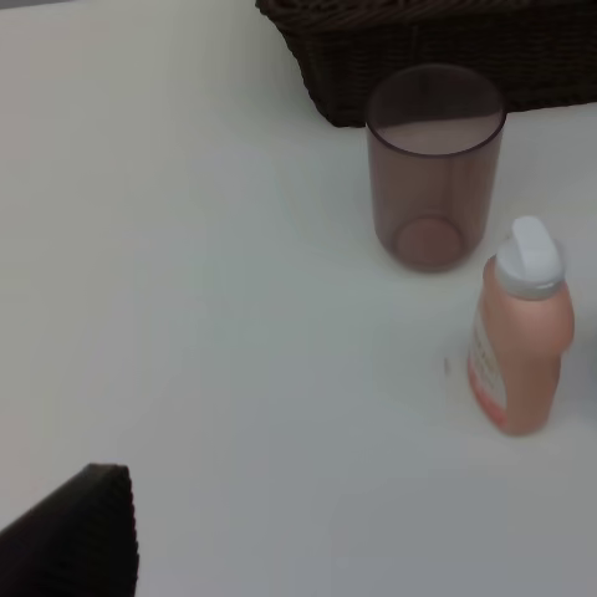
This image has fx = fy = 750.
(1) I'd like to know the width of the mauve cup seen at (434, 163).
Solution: ~6.7 centimeters.
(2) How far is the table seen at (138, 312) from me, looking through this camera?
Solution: ~43.8 centimeters.
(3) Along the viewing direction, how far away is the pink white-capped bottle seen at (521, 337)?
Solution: ~31.9 centimeters.
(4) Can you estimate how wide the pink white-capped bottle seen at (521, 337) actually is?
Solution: ~4.6 centimeters.
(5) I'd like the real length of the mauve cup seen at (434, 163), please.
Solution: ~11.6 centimeters.
